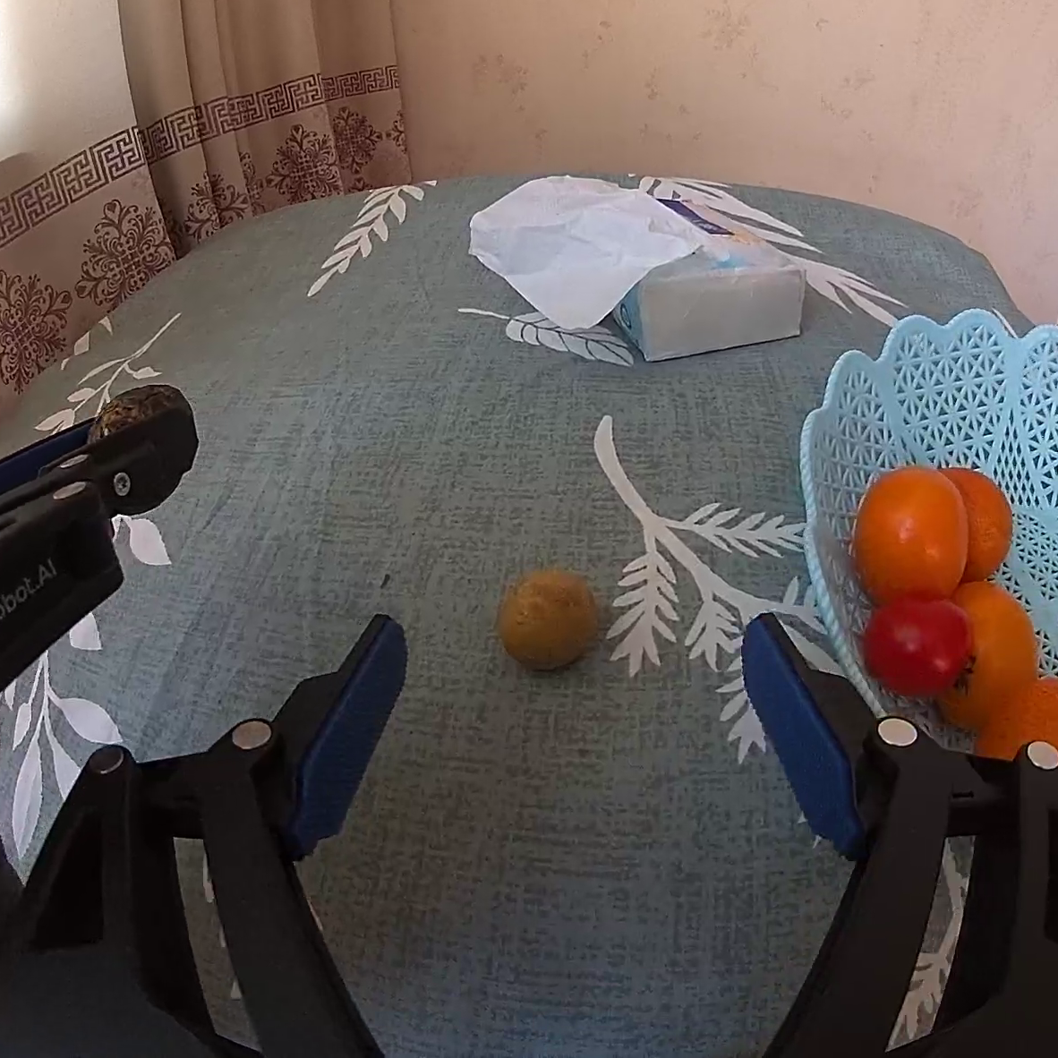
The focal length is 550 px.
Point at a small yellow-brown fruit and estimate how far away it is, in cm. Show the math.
Position in the image: (550, 618)
Endpoints: (497, 619), (600, 619)
Size in the image = 600 - 497 = 103 px
Real size: about 2.8 cm
Distance from the camera = focal length * real size / size in the image = 550 * 2.8 / 103 = 15.0 cm
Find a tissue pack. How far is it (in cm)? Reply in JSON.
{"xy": [710, 305], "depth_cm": 23.9}
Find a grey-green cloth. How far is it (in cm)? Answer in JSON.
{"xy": [397, 394], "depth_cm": 24.4}
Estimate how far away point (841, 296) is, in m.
0.298
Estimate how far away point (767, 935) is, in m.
0.092
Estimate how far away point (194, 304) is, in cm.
36.1
